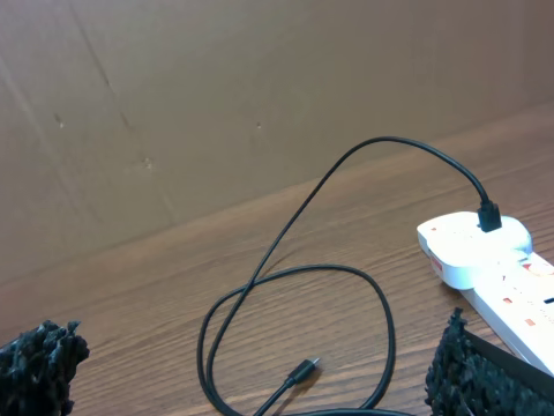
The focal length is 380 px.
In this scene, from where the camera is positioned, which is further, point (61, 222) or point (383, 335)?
point (61, 222)

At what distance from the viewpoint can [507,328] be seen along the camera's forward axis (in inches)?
10.35

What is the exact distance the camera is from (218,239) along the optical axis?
0.550 meters

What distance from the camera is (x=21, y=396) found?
7.2cm

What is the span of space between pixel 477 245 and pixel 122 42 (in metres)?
0.520

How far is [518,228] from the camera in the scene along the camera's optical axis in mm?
294

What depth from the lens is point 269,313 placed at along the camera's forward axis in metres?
0.380

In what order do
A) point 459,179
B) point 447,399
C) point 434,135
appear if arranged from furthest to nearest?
point 434,135 → point 459,179 → point 447,399

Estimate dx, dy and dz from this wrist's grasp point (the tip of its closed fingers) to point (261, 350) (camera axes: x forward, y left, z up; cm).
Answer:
(24.6, 0.9, -9.5)

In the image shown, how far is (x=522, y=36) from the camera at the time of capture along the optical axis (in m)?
0.569

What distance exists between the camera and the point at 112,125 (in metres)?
0.577

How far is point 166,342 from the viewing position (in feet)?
1.273

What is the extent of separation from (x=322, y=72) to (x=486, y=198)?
0.349m

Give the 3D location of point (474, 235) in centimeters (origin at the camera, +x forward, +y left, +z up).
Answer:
(30.3, -15.6, -2.1)

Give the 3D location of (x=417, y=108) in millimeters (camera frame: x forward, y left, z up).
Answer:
(602, -221, 158)

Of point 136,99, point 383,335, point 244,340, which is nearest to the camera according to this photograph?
point 383,335

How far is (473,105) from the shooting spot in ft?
1.992

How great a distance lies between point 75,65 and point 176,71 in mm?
149

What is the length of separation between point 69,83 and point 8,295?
14.75 inches

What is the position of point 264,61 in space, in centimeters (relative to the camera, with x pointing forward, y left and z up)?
(55.6, 1.9, 21.7)

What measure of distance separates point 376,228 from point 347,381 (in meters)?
0.208

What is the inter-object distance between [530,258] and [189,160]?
475mm

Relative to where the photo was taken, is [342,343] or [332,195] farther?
[332,195]

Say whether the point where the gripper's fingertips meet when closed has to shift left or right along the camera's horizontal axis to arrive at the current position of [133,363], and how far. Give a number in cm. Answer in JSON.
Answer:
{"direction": "left", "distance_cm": 14.3}

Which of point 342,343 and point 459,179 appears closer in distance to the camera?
point 342,343

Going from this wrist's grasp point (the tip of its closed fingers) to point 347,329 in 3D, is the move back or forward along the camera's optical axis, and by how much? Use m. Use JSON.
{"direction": "forward", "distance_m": 0.237}

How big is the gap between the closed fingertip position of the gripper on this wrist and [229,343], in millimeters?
286
